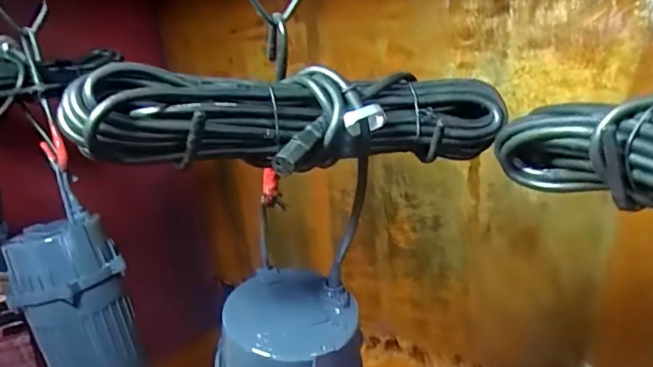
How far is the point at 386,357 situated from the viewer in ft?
5.532

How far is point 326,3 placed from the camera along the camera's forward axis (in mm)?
1241

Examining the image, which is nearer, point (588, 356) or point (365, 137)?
point (365, 137)

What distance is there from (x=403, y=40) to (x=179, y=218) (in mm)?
924

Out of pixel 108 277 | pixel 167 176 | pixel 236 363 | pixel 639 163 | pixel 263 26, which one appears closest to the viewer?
pixel 639 163

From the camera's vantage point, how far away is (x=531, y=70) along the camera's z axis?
43.08 inches

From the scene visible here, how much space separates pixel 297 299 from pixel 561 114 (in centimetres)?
30.8

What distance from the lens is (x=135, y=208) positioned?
5.653 feet

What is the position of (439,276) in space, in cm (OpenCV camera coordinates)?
(28.7, 23.7, 137.1)

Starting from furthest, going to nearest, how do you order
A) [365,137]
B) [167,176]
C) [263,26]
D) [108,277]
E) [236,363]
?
1. [167,176]
2. [263,26]
3. [108,277]
4. [236,363]
5. [365,137]

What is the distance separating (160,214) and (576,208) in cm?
123.3

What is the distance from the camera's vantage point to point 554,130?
362 mm

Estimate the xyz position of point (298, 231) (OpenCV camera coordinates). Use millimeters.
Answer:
(-81, 140, 1572)

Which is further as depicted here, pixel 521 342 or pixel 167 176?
pixel 167 176

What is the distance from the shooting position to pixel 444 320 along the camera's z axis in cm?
142.3

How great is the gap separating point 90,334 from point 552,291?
3.200 feet

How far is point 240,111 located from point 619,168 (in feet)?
0.827

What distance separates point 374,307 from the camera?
4.910 feet

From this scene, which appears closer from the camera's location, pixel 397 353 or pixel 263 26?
pixel 263 26

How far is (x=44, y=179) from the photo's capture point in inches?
69.19

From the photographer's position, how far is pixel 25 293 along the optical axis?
2.351 feet

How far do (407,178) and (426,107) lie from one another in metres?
0.854

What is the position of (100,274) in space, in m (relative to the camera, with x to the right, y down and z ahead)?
(-0.314, 0.126, 0.751)
